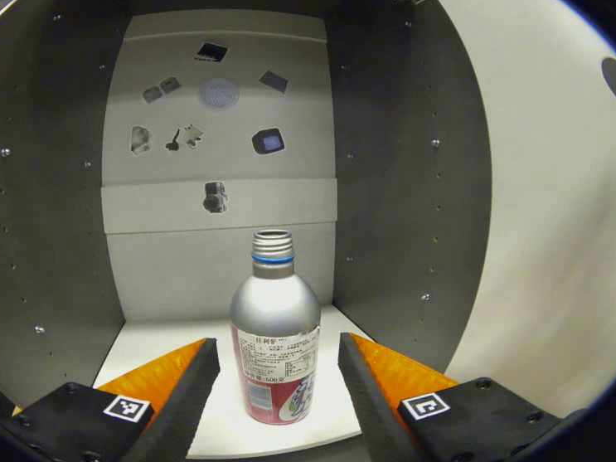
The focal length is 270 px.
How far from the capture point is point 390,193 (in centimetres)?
28.6

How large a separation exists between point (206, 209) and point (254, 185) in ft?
0.257

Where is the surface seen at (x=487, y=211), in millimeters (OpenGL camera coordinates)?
(136, 14, -165)

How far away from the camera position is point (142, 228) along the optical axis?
0.318 m

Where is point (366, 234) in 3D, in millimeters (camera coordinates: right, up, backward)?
(77, -5, -339)

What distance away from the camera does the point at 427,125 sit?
21.5 centimetres

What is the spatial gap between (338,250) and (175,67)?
16.54 inches

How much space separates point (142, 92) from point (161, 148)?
0.366 feet

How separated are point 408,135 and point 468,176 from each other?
0.300 ft

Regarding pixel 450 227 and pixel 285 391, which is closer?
pixel 285 391

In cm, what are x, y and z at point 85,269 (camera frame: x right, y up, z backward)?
(-25.9, -5.6, -22.8)

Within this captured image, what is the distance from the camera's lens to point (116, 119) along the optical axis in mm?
275

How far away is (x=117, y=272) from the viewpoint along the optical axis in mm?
315

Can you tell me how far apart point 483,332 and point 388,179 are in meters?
0.207

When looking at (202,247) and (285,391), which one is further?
(202,247)

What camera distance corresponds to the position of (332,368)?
0.894 feet

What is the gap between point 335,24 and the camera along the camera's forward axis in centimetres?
31.9

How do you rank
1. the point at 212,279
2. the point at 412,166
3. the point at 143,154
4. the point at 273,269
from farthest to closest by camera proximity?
the point at 212,279, the point at 143,154, the point at 412,166, the point at 273,269

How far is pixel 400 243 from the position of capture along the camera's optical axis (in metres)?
0.278

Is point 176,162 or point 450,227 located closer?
point 450,227

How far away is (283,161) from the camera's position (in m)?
0.374

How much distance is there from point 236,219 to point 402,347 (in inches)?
11.42

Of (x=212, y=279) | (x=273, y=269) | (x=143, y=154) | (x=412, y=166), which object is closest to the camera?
(x=273, y=269)
